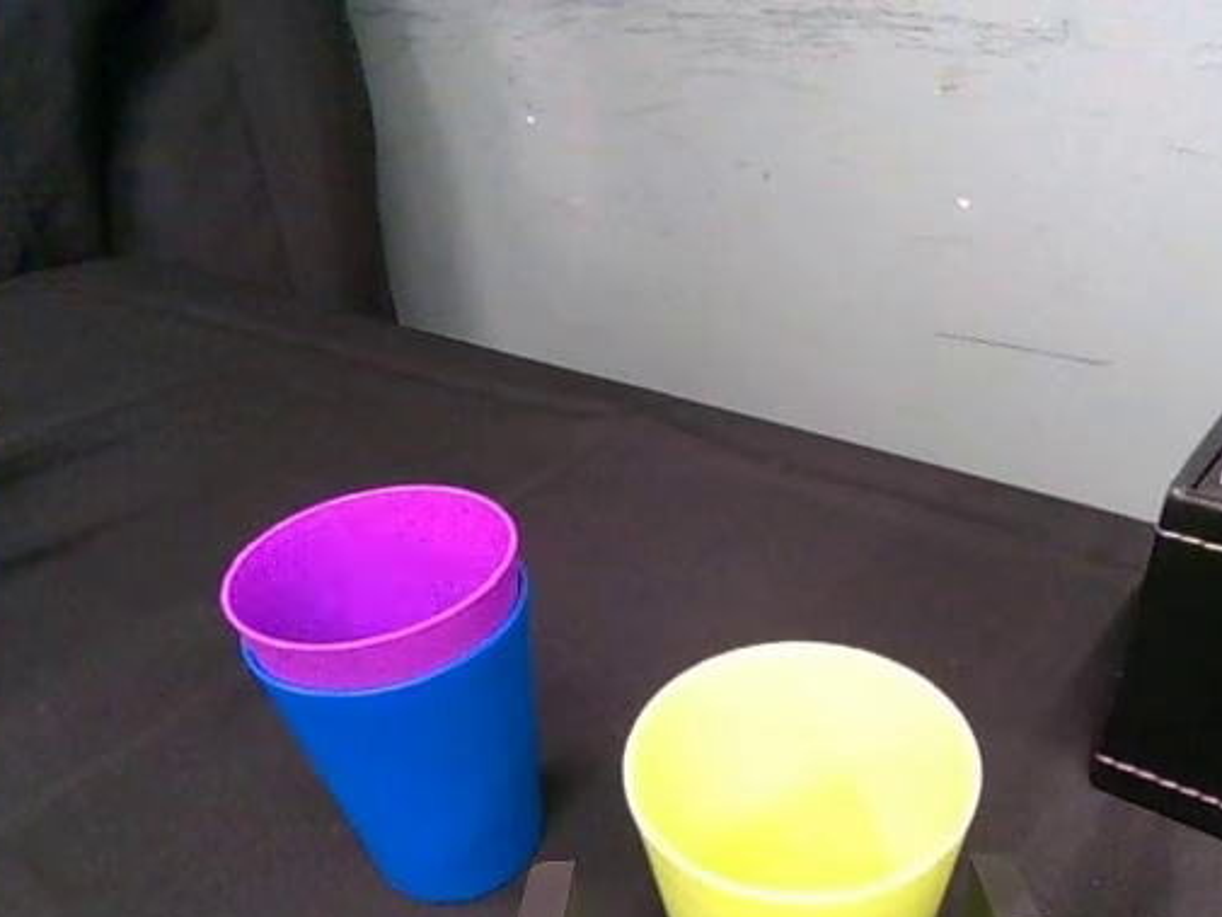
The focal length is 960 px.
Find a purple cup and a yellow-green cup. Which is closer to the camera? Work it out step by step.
Purple cup: pixel (376, 586), depth ≈ 24.2 cm
Yellow-green cup: pixel (802, 773), depth ≈ 20.8 cm
Compare the depths: 20.8 < 24.2
Closer to the camera: yellow-green cup
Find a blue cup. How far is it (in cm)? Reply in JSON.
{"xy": [429, 760], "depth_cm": 20.8}
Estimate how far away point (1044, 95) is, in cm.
55.3
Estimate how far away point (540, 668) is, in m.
0.322
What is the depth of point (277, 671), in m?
0.193
